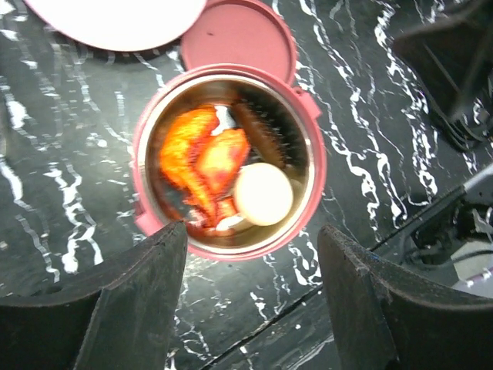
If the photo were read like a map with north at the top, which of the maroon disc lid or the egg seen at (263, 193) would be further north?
The maroon disc lid
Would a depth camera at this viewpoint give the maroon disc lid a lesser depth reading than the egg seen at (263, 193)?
No
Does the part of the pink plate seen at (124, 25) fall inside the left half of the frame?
Yes
